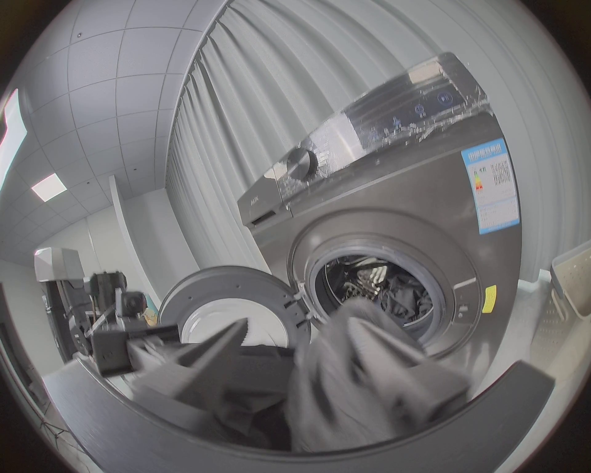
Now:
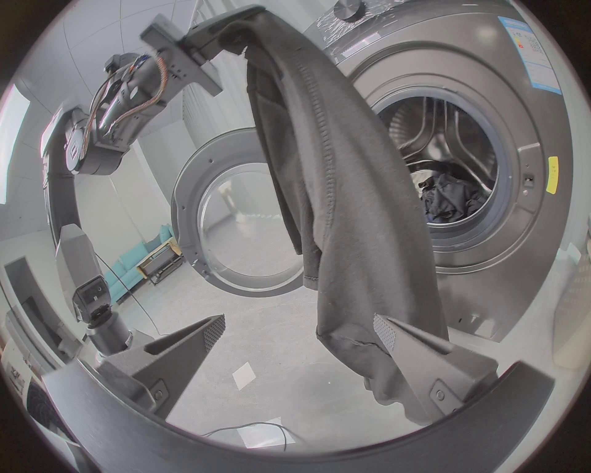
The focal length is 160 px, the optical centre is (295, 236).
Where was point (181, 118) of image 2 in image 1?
[164, 187]
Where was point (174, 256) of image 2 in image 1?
[150, 330]
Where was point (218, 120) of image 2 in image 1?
[197, 198]
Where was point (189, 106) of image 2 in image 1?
[172, 178]
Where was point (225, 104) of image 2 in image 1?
[204, 186]
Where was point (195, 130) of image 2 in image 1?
[176, 201]
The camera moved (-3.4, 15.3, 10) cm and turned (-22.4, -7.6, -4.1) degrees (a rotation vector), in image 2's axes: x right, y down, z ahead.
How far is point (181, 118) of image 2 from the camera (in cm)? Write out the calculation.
Same point in image 1: (164, 187)
Lens distortion: too large to triangulate
Estimated depth ≈ 276.4 cm
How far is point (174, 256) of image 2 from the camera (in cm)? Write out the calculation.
Same point in image 1: (150, 330)
Lens distortion: too large to triangulate
Estimated depth ≈ 219.1 cm
